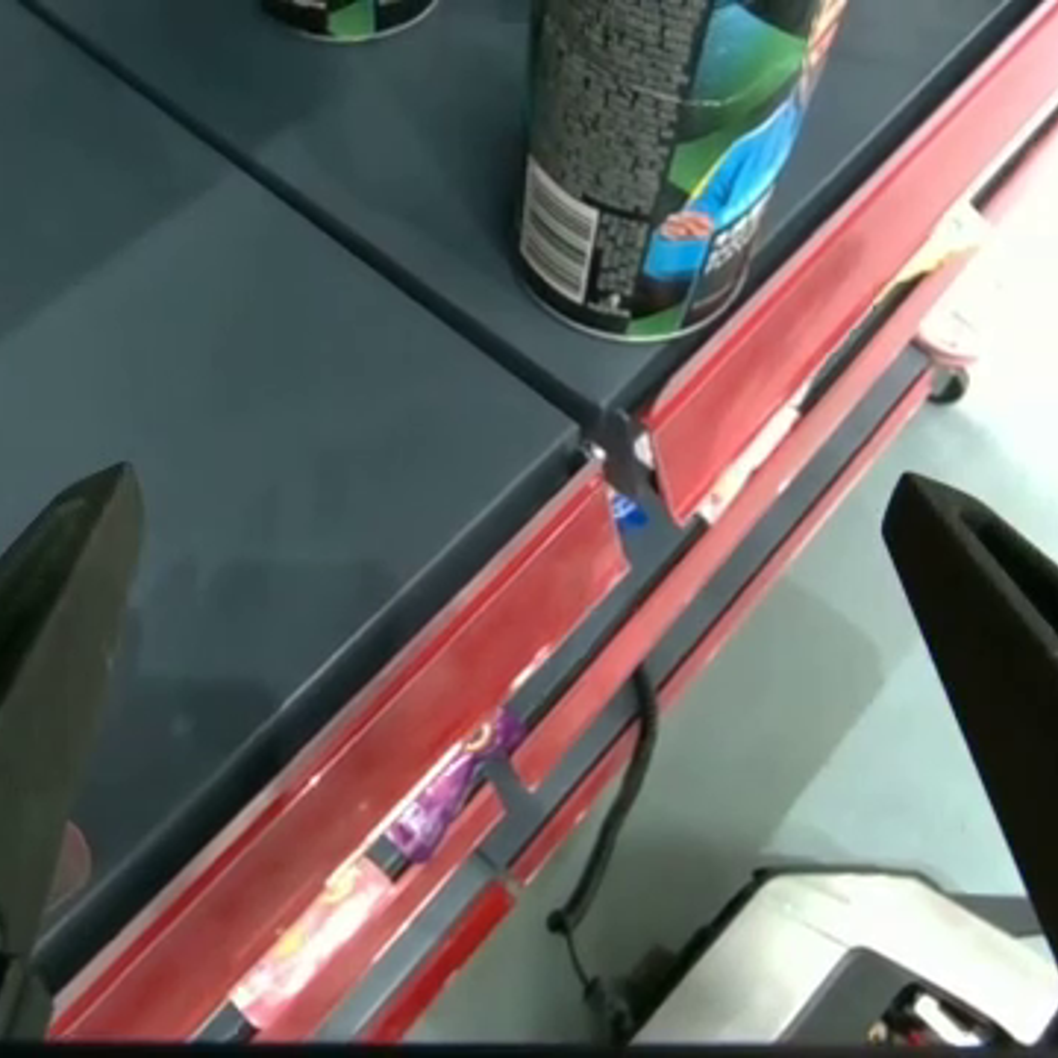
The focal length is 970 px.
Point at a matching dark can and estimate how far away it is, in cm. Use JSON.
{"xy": [674, 77], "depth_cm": 19.6}
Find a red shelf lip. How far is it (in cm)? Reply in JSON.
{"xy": [727, 392], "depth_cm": 27.7}
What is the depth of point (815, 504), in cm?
121.2
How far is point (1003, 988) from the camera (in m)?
0.870
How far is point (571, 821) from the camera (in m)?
1.022
